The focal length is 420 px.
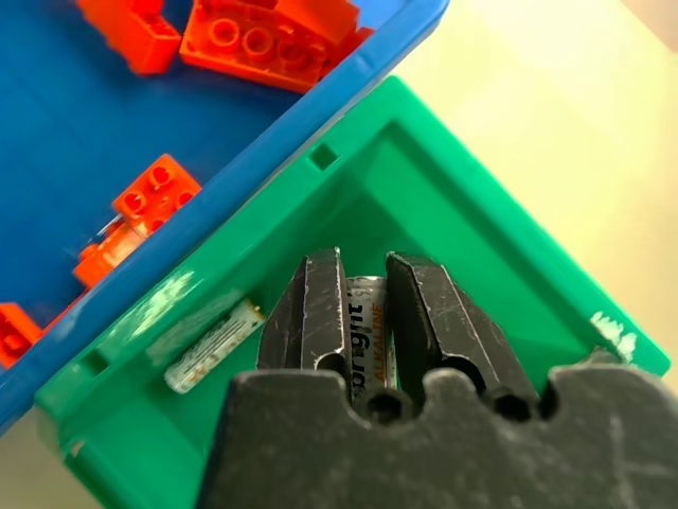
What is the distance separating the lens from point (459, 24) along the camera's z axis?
0.20m

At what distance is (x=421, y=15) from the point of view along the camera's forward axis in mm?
138

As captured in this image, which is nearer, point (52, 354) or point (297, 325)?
point (297, 325)

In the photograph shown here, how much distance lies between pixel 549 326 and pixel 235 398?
0.11m

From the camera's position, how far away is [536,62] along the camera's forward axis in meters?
0.20

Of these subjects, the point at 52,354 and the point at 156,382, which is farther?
the point at 156,382

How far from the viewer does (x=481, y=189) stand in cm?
11.3

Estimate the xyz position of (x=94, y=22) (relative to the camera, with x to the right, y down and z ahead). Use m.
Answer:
(-0.101, -0.098, 0.174)

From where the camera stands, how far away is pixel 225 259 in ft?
0.36

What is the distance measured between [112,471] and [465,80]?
0.695 ft

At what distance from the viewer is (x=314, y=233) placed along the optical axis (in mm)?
181

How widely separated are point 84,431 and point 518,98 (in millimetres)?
225

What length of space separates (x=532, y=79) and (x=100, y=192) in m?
0.21

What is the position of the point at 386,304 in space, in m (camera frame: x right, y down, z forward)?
(0.013, 0.013, 0.104)

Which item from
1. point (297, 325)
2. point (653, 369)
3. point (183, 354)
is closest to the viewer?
point (297, 325)

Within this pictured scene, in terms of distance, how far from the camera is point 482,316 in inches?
2.87

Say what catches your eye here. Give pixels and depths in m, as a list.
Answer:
- battery (368,318): 0.101 m

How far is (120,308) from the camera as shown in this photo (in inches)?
4.68
